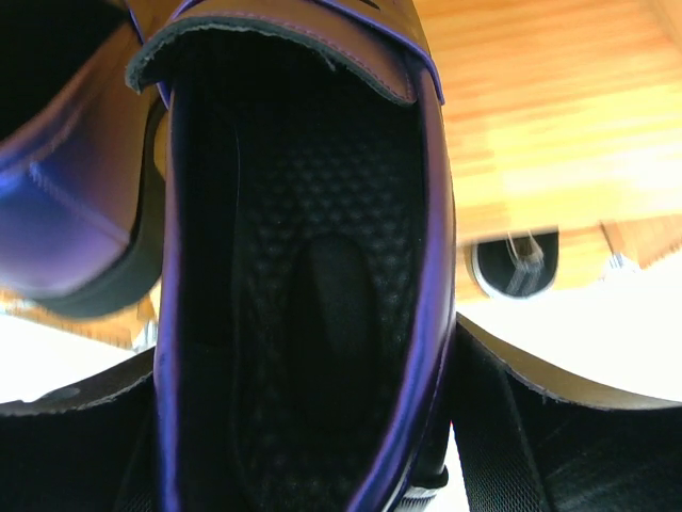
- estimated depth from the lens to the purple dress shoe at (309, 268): 13 cm.
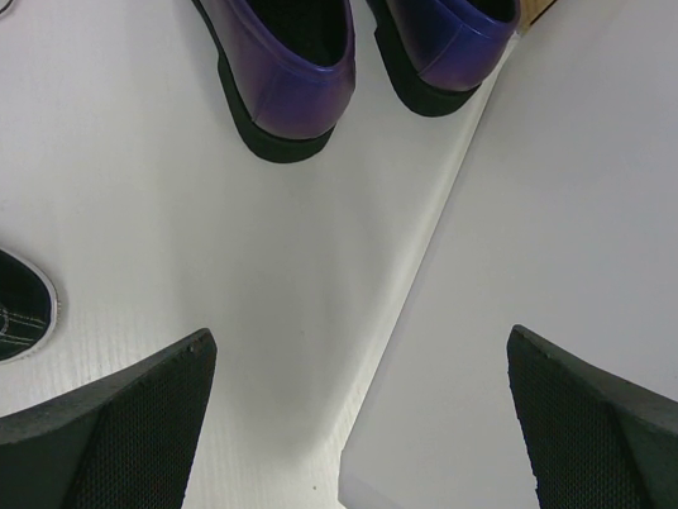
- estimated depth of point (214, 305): 35 cm.
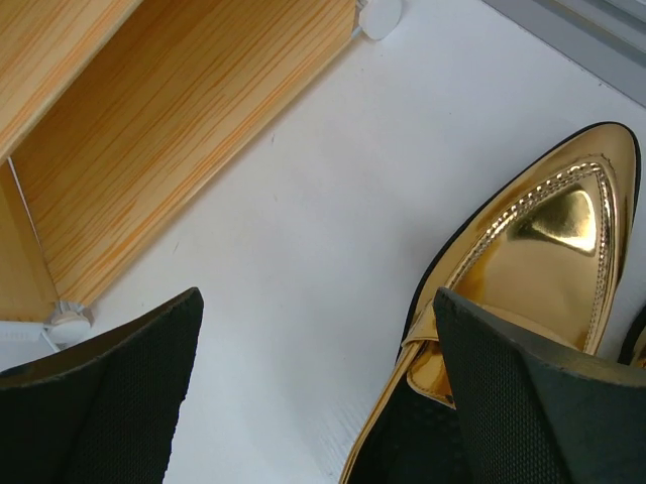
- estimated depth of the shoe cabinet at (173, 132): 38 cm.
